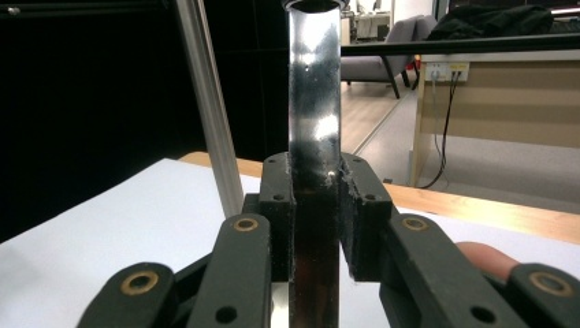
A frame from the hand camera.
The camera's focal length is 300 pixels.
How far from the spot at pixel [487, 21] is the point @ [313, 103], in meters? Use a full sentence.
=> A straight line from the point @ [313, 103] to the spot at pixel [487, 21] would be 1.5 meters long.
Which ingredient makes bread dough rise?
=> Yeast
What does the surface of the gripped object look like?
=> It is smooth and shiny, with bright reflections on it.
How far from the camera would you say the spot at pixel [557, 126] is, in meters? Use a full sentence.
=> Looking through the camera, the spot at pixel [557, 126] is about 1.2 meters away.
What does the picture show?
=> A black gripper holds a shiny, upright metallic object over a white surface in an indoor room.
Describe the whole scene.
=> A black gripper with brass-coloured rings at its joints grips a shiny upright object in front of a white-covered table with a wooden edge. A slanted metal pole stands behind it, with a dark area on the left. In the background are a grey chair, a wooden desk or panel, and a power outlet with cables.
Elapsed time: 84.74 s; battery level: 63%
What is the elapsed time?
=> 84.74 s
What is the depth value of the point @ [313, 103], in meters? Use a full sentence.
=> In camera coordinates, the point @ [313, 103] has a depth of 0.1 meters.
